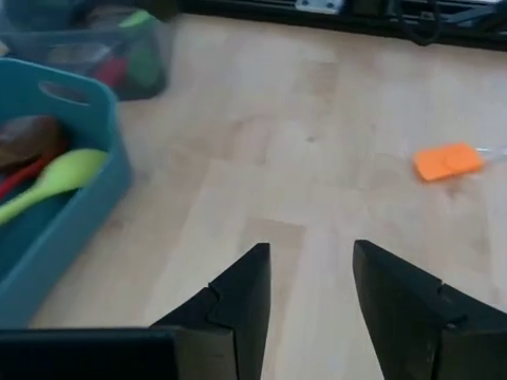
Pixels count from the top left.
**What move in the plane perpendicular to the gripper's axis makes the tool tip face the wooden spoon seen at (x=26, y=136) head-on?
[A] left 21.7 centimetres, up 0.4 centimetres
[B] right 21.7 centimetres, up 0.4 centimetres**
A

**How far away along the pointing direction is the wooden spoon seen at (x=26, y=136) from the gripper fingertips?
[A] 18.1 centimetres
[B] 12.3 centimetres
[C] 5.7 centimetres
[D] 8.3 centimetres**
A

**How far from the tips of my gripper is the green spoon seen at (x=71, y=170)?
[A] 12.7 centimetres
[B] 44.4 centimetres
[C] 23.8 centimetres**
C

